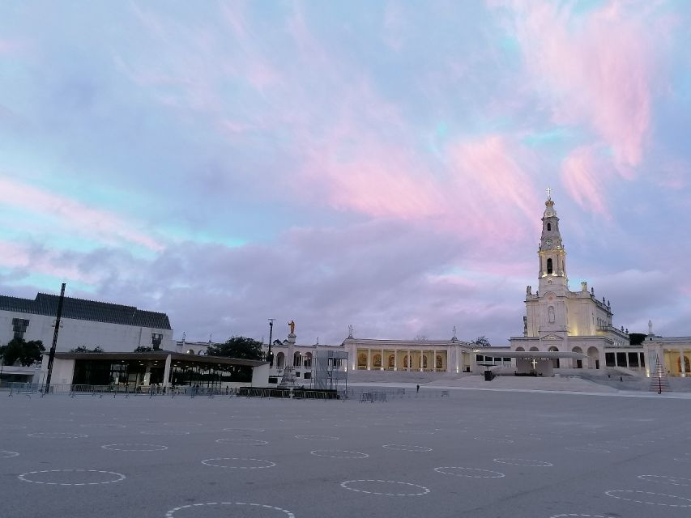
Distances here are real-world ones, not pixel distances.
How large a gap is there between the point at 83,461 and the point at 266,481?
389cm

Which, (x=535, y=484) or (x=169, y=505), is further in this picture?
(x=535, y=484)

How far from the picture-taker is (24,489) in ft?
26.0

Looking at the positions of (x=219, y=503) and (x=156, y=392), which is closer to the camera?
(x=219, y=503)

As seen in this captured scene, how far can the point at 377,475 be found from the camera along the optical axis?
404 inches

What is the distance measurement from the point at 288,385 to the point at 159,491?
49292 mm

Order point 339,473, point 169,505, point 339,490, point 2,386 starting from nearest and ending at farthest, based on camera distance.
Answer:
point 169,505
point 339,490
point 339,473
point 2,386

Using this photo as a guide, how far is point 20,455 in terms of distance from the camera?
10984 mm

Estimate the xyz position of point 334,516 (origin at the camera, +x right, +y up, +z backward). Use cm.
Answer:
(-14, -339, -720)

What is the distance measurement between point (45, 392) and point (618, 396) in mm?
56500

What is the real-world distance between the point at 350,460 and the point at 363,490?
319 cm

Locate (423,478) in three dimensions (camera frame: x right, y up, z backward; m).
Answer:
(1.44, -4.08, -10.14)

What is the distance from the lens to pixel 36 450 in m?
11.7

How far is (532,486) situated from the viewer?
9891mm

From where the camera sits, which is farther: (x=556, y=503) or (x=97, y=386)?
(x=97, y=386)

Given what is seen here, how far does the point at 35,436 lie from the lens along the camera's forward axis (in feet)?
46.3

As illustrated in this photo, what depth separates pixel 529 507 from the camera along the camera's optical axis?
8281 mm

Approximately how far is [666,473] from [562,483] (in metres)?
3.54

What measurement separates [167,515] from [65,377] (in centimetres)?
5940

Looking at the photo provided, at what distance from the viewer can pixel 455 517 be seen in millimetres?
7453

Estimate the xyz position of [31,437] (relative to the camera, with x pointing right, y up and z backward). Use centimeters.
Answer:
(-799, -454, -1391)

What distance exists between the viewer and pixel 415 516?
738 centimetres

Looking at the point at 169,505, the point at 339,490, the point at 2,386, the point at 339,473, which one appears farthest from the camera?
the point at 2,386
